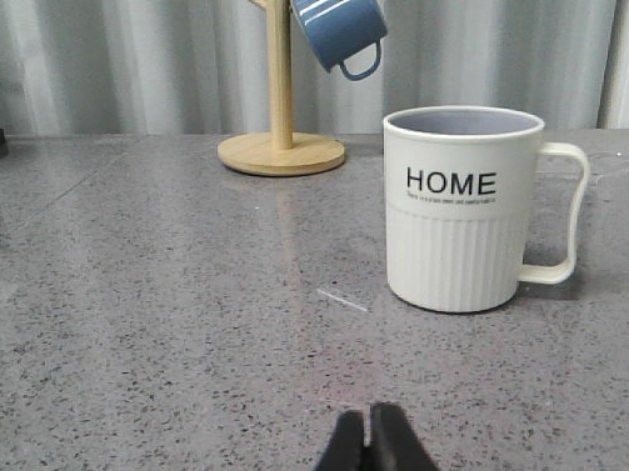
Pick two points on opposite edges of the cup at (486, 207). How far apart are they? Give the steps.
True size ≈ 11.6 cm
Edge pixels: (485, 107), (489, 308)
Size in the image = √((489 − 485)² + (308 − 107)²) = 201 px
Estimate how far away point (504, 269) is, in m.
0.327
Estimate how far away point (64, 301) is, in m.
0.345
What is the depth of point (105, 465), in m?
0.228
